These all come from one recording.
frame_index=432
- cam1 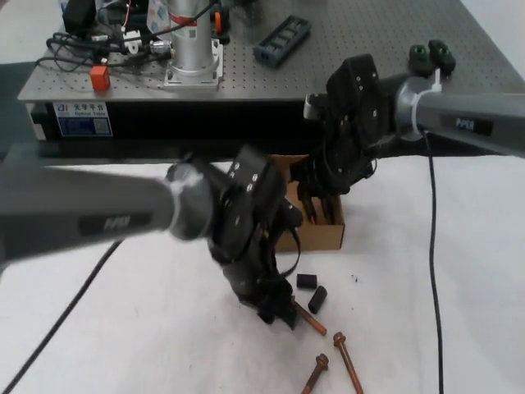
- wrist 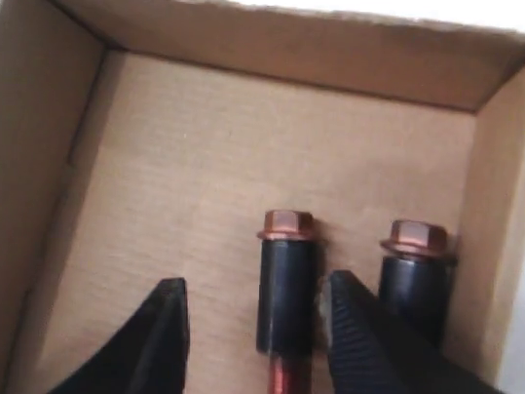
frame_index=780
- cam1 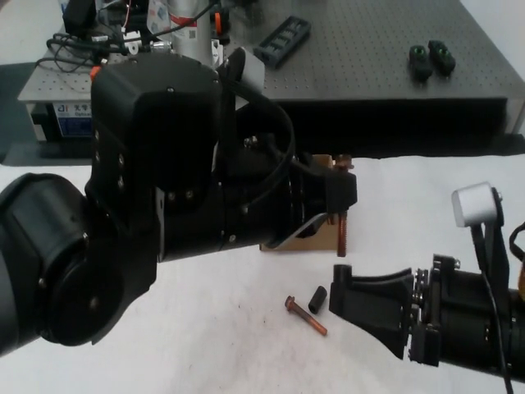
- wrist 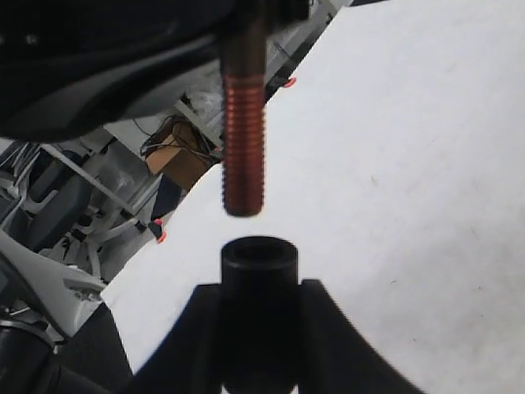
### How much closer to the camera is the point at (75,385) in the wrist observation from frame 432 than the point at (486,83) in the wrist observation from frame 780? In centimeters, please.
38.5

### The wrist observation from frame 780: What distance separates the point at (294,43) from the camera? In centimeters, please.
274.5

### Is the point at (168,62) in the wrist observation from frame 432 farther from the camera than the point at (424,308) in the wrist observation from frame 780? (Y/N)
N

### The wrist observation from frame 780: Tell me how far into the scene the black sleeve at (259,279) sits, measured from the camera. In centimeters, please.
10.0

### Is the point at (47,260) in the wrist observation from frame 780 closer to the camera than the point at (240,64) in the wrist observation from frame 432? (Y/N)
N

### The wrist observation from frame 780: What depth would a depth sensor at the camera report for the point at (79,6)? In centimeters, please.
10.8

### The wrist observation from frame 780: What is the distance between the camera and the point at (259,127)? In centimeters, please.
10.1

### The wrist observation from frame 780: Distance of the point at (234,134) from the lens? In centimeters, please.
10.1

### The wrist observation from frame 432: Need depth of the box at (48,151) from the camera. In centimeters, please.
17.7

